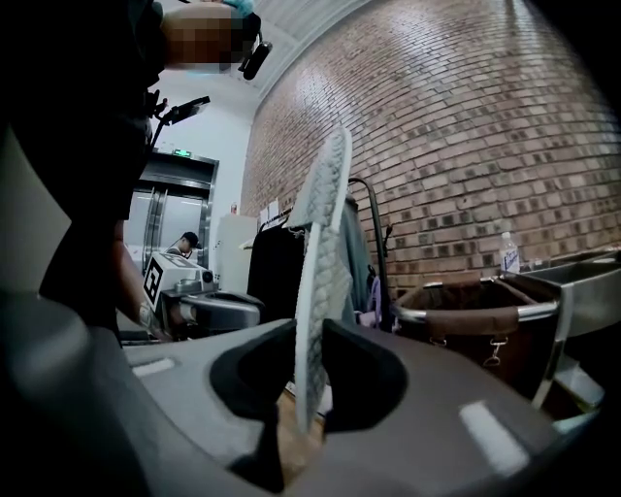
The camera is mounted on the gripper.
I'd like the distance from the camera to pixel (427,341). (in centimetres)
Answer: 19.8 centimeters.
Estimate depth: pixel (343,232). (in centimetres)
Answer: 42.6 centimeters.
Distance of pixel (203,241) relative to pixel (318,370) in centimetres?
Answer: 282.4 centimeters.
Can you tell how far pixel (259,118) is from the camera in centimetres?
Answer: 244.2 centimeters.
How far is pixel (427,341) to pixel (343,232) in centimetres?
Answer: 33.3 centimeters.
